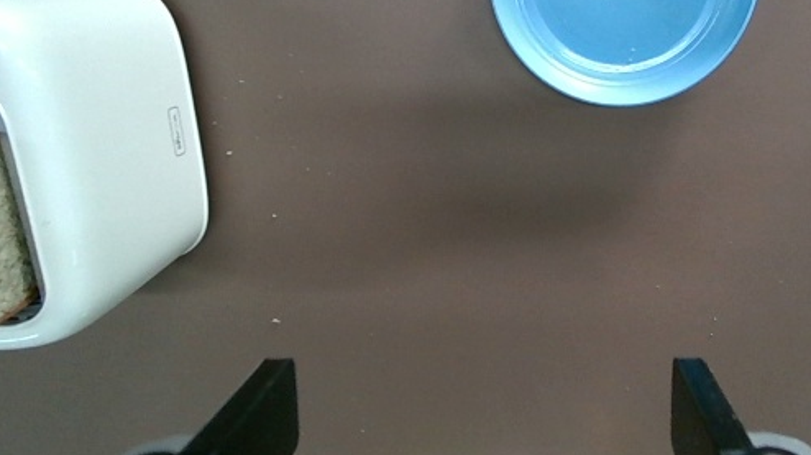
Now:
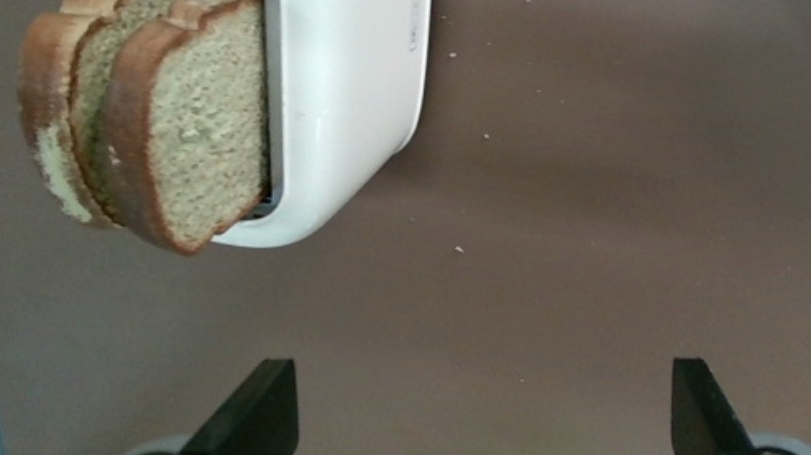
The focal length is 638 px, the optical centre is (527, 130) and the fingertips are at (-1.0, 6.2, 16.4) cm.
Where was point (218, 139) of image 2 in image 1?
out of view
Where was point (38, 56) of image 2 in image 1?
out of view
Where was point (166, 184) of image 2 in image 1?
out of view
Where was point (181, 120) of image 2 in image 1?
out of view
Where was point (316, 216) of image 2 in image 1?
[86, 309]
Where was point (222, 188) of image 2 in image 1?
out of view
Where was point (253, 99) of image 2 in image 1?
[2, 218]
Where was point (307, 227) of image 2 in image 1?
[79, 321]
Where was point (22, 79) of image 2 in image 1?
out of view
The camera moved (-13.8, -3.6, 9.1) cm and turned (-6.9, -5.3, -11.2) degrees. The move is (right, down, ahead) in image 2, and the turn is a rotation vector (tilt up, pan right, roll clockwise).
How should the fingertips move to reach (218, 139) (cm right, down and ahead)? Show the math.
In image 1: out of view, so can't triangulate
Estimated depth ≈ 28.0 cm
Right of the camera = (x - centre x) · depth / focal length = (218 - 527) · 28.0 / 638 = -13.6 cm
Down from the camera = (y - centre y) · depth / focal length = (139 - 130) · 28.0 / 638 = 0.4 cm
Offset = (right, down, depth) - fingertips = (-13.6, 0.4, 28.0) - (-1.0, 6.2, 16.4) = (-12.6, -5.8, 11.6) cm
Between the fingers? no
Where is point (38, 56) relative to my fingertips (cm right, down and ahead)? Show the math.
In image 1: out of view, so can't triangulate
Estimated depth ≈ 23.5 cm
Right of the camera ≈ -18.2 cm
Down from the camera ≈ -2.7 cm
Offset = (right, down, depth) - fingertips = (-18.2, -2.7, 23.5) - (-1.0, 6.2, 16.4) = (-17.2, -8.9, 7.1) cm
Between the fingers? no
